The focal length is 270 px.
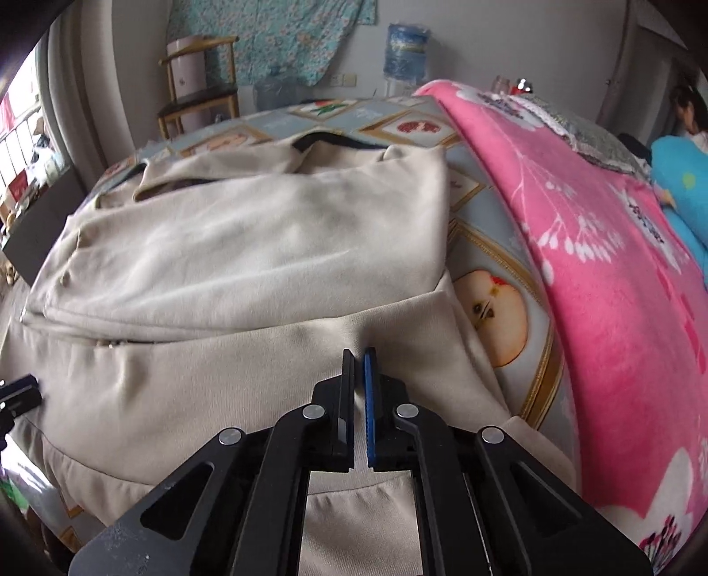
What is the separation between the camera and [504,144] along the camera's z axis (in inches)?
11.83

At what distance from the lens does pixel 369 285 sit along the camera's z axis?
14.5 cm

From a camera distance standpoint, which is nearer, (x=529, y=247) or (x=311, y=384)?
(x=311, y=384)

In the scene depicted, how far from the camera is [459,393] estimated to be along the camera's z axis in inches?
4.42

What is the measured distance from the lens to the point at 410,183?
0.215m

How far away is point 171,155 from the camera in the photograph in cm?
31.7

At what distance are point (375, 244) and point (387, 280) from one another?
0.035 metres

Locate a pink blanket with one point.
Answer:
(598,275)

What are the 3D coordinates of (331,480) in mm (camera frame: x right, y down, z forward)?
(-12, 81, 98)

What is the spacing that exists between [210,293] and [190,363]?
41mm

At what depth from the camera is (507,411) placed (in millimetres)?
107

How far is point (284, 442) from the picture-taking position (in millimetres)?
63

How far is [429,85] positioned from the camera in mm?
497

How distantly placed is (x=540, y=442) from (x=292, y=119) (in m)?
0.496

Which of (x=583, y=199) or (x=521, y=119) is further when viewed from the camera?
(x=521, y=119)

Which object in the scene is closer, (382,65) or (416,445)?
(416,445)

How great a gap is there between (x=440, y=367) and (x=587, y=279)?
17.5 cm

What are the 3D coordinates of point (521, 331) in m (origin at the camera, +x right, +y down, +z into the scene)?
(0.101, 0.024, 0.147)
